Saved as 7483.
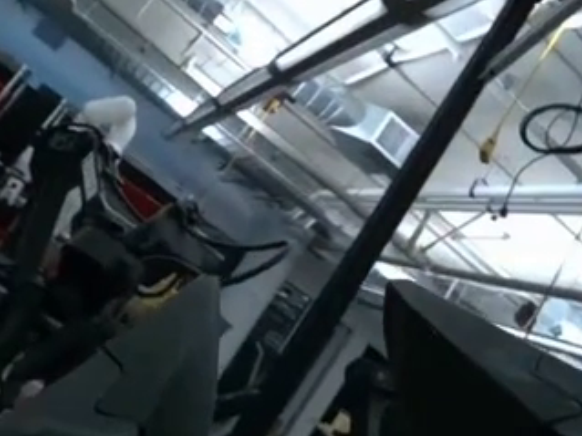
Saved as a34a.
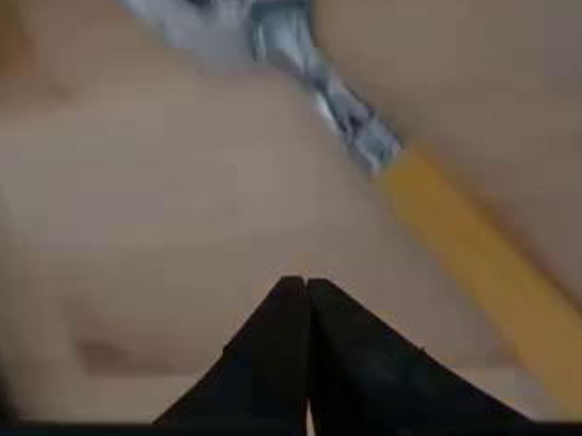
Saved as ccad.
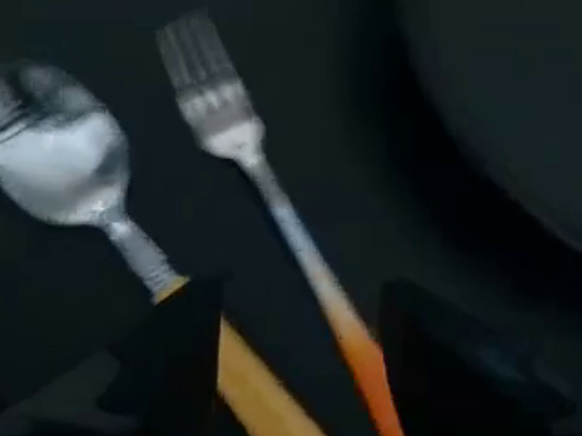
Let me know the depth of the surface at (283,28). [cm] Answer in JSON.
{"value_cm": 21.8}
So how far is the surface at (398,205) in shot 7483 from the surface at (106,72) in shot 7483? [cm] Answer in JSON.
{"value_cm": 398.6}
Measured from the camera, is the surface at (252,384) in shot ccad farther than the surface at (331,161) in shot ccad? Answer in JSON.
{"value": false}
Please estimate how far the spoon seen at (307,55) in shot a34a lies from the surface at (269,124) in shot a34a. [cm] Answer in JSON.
{"value_cm": 2.1}
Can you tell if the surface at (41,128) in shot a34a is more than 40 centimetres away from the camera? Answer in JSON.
{"value": false}
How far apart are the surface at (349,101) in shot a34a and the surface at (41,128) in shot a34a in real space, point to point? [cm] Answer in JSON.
{"value_cm": 9.7}
